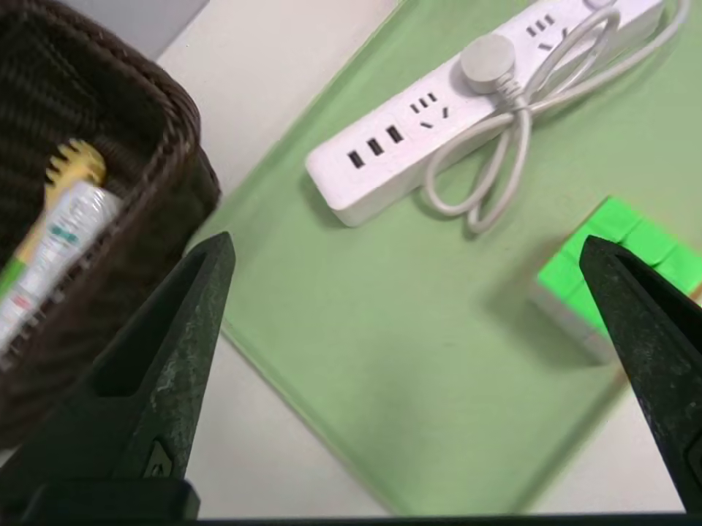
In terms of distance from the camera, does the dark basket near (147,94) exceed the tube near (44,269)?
no
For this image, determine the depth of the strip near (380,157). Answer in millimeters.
roughly 287 millimeters
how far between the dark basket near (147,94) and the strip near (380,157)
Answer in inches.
roughly 5.4 inches
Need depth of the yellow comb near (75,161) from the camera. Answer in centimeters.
roughly 36.7 centimeters
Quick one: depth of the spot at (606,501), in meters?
roughly 0.237 meters
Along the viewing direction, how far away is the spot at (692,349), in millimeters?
roughly 79 millimeters
